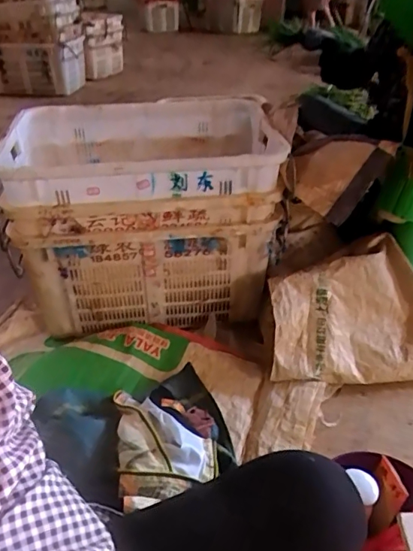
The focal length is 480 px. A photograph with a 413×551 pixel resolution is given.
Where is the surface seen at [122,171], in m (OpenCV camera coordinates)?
(-0.177, -0.220, 1.021)

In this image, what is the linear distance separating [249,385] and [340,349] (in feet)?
0.823

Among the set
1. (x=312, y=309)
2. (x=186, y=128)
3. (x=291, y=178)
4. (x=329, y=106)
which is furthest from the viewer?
(x=329, y=106)

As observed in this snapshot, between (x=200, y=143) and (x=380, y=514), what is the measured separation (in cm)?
101.9

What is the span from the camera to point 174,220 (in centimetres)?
112.5

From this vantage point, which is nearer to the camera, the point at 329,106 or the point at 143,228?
the point at 143,228

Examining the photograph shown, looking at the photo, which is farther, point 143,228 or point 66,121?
point 66,121

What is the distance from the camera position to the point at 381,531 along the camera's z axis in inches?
30.83

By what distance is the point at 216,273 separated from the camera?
1270 mm

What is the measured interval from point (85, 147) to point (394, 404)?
1089 millimetres

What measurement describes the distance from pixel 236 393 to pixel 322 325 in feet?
0.911

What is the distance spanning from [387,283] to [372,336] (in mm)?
155

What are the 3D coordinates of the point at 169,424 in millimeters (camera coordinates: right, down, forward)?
(-75, 301, 978)

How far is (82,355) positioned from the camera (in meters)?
1.242

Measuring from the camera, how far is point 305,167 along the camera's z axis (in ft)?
3.709

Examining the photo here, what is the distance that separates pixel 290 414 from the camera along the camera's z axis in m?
1.125

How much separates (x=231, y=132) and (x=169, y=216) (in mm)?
384

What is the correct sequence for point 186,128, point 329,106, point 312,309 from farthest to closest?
point 329,106 > point 186,128 > point 312,309

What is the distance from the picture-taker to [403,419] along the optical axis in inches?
46.51

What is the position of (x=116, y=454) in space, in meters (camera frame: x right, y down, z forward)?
(-0.177, 0.353, 0.952)

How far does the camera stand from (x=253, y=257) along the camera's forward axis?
123.3 cm

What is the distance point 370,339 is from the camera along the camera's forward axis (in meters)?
1.285
